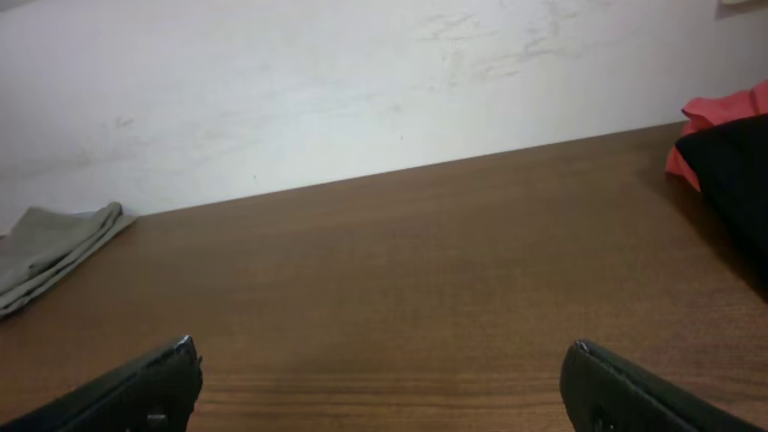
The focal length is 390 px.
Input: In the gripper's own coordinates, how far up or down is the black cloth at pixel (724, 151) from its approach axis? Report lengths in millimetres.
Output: down: 29 mm
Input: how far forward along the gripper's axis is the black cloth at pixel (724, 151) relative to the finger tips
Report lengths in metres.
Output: 0.298 m
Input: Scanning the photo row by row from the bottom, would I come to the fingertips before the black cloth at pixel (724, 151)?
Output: yes
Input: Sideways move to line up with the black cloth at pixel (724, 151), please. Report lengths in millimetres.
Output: right: 333 mm
